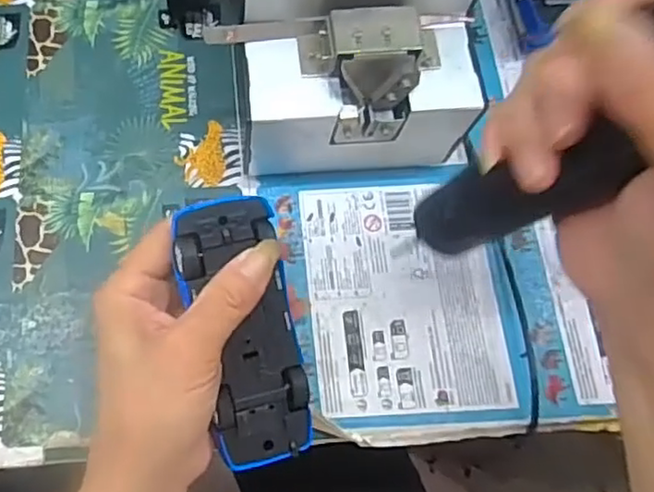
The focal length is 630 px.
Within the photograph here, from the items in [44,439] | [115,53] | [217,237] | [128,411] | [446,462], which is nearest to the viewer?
[128,411]

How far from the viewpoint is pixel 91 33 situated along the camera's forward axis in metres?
0.405

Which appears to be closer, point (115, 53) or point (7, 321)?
point (7, 321)

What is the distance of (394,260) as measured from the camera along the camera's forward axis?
396mm

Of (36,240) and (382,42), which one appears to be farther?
(36,240)

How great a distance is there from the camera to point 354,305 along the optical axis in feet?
1.259

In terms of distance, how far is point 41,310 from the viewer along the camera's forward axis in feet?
1.158

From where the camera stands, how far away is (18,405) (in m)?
0.339

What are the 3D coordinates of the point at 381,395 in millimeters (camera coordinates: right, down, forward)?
(26, 81, 373)

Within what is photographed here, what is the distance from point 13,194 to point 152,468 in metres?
0.199

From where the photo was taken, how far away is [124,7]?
414 millimetres

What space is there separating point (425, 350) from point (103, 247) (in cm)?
19.7

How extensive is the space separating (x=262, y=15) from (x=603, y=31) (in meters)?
0.190

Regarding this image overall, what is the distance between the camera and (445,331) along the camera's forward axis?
389mm

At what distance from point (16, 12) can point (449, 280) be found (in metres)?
0.341

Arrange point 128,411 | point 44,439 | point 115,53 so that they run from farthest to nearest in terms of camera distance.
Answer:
point 115,53
point 44,439
point 128,411

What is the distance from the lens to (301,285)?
38.3 cm

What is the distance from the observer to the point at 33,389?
0.343 metres

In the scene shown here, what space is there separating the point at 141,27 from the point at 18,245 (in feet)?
0.562

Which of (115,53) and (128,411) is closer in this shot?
(128,411)

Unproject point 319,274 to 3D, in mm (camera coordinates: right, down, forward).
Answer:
(-8, 15, 386)

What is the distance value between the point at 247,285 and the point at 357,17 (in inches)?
5.75

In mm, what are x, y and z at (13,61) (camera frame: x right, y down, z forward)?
(-215, -126, 391)
